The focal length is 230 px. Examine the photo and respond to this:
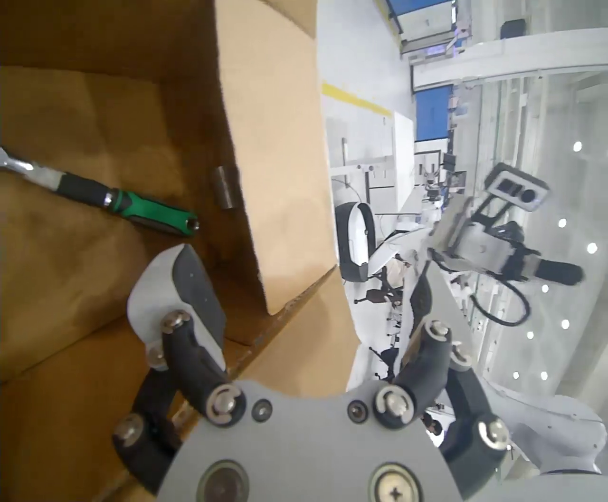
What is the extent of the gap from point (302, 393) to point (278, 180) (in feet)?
0.586

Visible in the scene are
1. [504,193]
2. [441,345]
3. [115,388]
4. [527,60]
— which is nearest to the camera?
[441,345]

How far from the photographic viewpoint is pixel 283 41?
0.162 metres

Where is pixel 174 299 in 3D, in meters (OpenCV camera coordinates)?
(-0.049, 0.018, 0.081)

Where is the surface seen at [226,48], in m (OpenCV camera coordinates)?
(-0.049, -0.118, 0.126)

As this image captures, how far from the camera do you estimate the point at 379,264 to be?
196.0 cm

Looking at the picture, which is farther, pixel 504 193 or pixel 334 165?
pixel 334 165

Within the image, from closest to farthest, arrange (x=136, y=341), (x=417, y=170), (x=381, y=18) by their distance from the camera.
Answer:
(x=136, y=341)
(x=417, y=170)
(x=381, y=18)

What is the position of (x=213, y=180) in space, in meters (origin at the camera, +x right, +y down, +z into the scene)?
(-0.119, -0.087, 0.278)

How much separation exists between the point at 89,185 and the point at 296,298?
202mm

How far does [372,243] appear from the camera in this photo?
2073mm

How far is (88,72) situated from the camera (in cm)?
17.4

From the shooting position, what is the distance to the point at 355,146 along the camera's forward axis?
8.396ft

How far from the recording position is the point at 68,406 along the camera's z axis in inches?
4.90

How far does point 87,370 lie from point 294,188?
0.686 ft

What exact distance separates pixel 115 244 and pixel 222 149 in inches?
6.12

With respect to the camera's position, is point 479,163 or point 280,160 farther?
point 479,163

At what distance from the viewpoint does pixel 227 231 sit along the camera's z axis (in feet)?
1.012

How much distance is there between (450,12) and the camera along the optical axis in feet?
10.907

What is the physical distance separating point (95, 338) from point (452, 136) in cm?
808.5

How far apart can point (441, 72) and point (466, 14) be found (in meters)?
1.185

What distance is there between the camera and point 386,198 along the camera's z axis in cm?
294.3

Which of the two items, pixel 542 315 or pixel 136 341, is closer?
pixel 136 341
